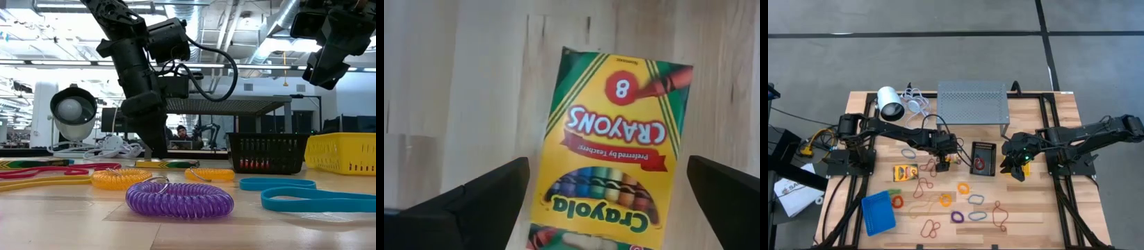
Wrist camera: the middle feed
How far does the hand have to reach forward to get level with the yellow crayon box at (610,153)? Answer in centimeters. 0.9
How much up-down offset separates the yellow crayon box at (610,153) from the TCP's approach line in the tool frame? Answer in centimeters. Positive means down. -0.3
